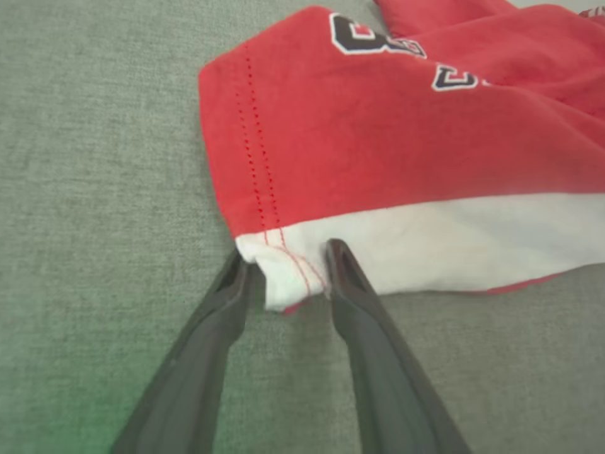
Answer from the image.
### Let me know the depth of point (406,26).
That's 0.20 meters.

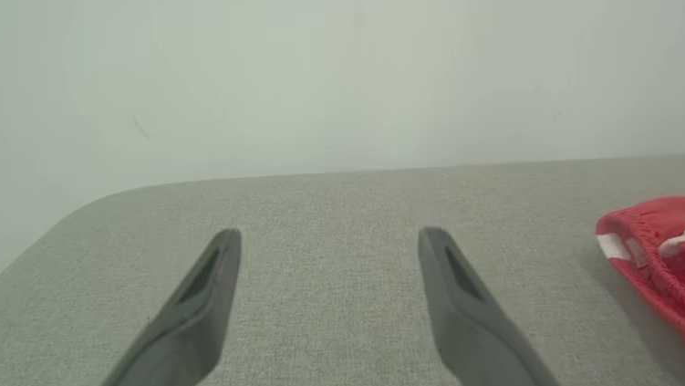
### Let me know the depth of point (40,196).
That's 0.72 meters.

